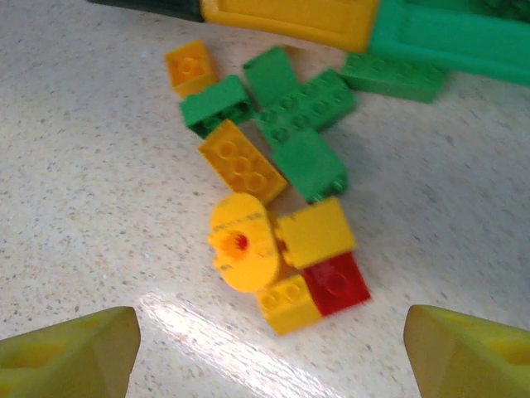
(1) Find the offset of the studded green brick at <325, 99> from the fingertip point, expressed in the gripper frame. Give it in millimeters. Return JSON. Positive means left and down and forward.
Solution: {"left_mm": -37, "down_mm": -38, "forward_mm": 156}
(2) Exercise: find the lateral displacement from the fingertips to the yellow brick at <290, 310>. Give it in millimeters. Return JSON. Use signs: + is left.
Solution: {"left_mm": -13}
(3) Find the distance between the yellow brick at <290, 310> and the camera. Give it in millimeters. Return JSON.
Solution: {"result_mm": 194}
